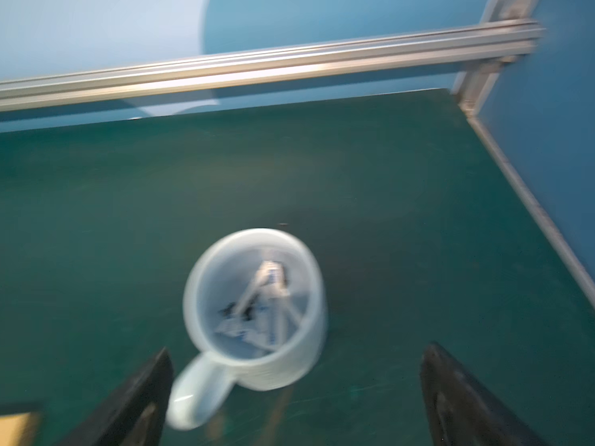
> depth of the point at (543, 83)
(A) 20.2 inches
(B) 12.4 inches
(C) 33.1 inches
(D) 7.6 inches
B
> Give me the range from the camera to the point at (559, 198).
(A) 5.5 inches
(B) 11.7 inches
B
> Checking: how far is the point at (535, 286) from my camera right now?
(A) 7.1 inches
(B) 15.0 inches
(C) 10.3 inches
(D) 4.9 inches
C
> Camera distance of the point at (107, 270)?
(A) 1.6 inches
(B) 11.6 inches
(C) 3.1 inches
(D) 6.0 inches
B
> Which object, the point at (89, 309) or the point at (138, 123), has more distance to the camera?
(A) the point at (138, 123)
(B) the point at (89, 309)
A
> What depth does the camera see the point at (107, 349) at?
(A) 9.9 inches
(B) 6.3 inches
A
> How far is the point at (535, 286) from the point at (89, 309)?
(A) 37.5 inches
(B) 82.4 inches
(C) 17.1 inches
C
